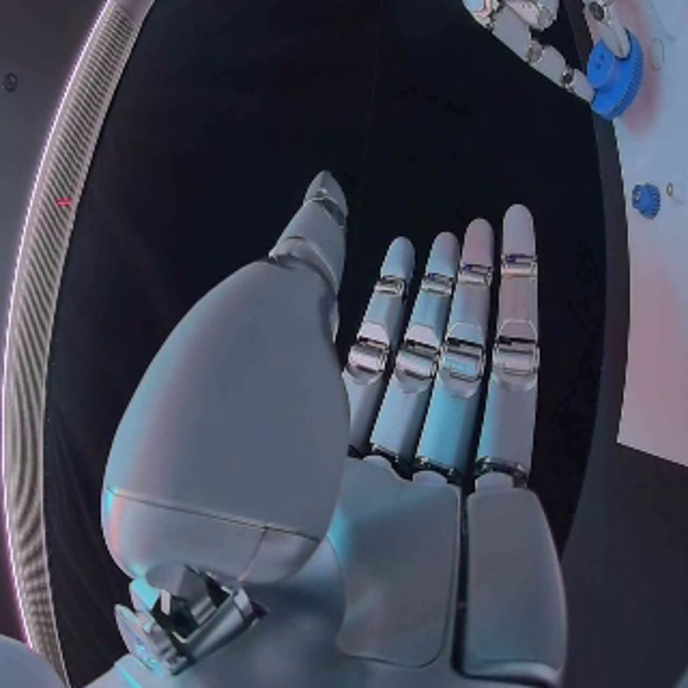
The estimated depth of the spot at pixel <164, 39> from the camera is 81 centimetres.
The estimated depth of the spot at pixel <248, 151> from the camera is 59 centimetres.
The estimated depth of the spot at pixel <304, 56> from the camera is 57 centimetres.
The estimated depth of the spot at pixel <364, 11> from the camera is 53 centimetres.
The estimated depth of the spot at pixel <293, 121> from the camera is 56 centimetres.
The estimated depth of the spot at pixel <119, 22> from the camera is 81 centimetres.
